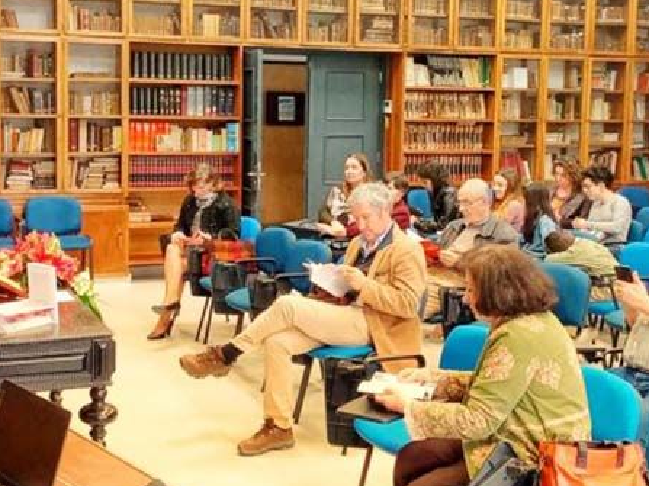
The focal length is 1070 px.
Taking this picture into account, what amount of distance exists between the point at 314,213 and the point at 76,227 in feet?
9.09

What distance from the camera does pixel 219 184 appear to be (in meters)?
8.46

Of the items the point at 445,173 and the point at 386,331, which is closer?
the point at 386,331

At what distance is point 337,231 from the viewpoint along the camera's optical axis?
27.2 feet

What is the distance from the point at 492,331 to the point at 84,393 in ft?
12.6

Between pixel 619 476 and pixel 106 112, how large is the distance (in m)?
7.98

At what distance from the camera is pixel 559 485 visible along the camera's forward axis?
3.09 metres

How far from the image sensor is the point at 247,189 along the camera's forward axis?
10.8 metres

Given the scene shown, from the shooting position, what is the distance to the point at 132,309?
8918 mm

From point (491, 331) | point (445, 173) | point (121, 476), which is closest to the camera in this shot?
point (121, 476)

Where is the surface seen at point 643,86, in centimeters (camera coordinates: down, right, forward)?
(-183, 373, 1273)

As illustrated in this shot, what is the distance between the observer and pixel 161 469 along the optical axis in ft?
16.9

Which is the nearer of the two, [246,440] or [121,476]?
[121,476]

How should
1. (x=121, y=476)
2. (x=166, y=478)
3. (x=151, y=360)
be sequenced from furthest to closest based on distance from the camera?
(x=151, y=360), (x=166, y=478), (x=121, y=476)

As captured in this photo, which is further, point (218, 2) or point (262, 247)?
point (218, 2)

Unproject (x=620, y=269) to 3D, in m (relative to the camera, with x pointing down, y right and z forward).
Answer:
(0.12, 1.35, 4.98)

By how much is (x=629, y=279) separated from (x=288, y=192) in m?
6.58

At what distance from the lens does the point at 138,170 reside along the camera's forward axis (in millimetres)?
10490

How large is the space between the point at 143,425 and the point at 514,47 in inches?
296

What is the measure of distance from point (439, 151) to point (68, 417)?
9.70 metres

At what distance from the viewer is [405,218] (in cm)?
867

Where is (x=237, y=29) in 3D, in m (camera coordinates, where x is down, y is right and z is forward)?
(-2.12, -0.87, 10.62)

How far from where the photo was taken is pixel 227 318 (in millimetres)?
8417
